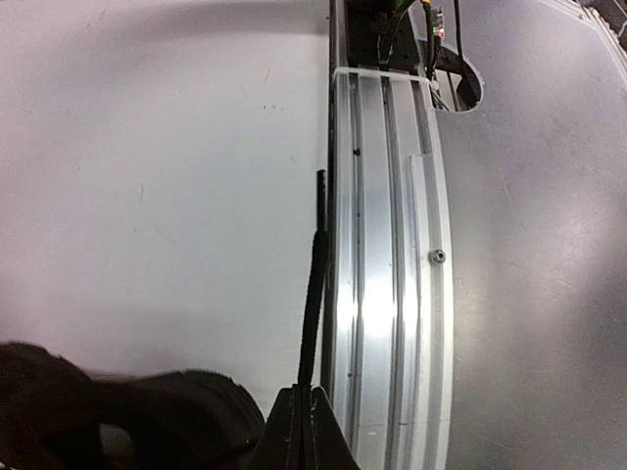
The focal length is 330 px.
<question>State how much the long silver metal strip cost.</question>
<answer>Can't tell from the photo.</answer>
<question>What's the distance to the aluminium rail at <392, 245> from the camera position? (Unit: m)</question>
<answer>Its depth is about 0.238 m.</answer>
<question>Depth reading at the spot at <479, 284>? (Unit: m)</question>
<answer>Estimated at 0.232 m.</answer>
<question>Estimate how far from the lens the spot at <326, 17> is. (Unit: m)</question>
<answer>Approximately 0.320 m.</answer>
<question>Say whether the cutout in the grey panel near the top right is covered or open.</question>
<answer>Open, with cables visible.</answer>
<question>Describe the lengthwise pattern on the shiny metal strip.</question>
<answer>Long parallel grooves.</answer>
